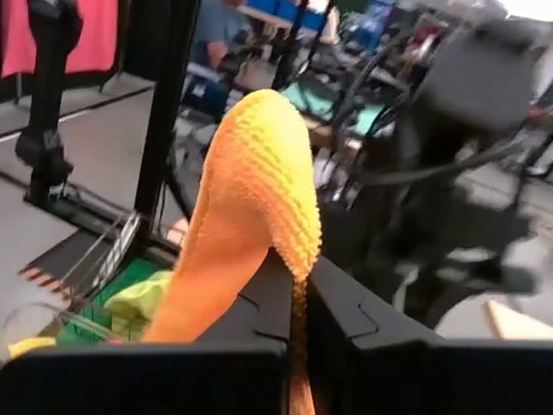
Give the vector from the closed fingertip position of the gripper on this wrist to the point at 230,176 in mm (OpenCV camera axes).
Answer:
(-16, -27, -3)

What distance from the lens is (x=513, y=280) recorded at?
0.28 m

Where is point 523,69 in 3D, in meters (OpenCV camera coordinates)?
(0.143, -0.080, 0.226)

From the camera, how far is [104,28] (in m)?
3.10

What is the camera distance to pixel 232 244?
0.12 m

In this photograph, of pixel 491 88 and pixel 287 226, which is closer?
pixel 287 226

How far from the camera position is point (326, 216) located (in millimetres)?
261

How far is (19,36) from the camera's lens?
233.6 centimetres

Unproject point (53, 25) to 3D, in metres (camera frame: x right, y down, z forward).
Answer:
(-0.358, -0.292, 0.573)

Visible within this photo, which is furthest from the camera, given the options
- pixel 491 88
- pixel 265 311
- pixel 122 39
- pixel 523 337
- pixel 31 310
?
pixel 122 39

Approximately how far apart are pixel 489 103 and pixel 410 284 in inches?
5.03

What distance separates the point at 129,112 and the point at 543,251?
382.1cm

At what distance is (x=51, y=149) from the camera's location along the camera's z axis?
69.1 cm

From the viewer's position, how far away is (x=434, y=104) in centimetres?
23.9

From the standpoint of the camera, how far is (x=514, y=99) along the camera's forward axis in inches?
8.84

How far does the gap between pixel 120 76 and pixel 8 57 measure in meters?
1.50

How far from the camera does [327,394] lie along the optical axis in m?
0.07

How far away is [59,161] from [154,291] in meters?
0.37

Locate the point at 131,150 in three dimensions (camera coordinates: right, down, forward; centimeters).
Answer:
(-107.0, -42.2, 269.8)

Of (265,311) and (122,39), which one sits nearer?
(265,311)

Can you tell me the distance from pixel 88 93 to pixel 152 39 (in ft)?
2.64

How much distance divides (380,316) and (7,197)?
234.6 centimetres

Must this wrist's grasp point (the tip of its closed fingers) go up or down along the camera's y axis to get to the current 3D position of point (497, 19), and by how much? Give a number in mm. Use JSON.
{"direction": "up", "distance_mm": 135}

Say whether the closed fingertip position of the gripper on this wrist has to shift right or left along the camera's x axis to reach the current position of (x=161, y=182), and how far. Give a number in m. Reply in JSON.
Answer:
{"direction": "left", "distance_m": 0.209}

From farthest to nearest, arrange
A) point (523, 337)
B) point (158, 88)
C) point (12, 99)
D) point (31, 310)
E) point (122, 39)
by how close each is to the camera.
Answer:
1. point (122, 39)
2. point (12, 99)
3. point (523, 337)
4. point (158, 88)
5. point (31, 310)

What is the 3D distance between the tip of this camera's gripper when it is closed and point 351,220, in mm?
161
